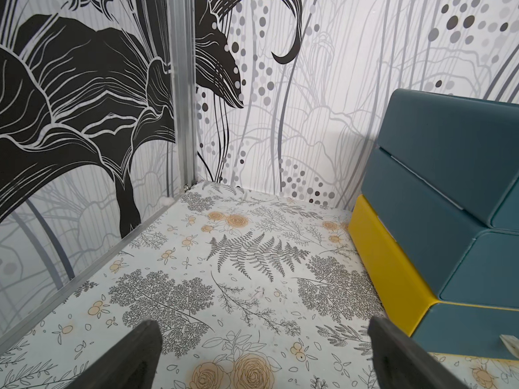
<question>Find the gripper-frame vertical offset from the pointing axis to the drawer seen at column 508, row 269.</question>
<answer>Down by 3.8 centimetres</answer>
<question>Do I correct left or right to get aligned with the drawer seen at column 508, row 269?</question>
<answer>right</answer>
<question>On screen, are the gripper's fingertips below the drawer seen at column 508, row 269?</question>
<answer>Yes</answer>
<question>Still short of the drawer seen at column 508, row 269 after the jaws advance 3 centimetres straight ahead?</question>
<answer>Yes</answer>
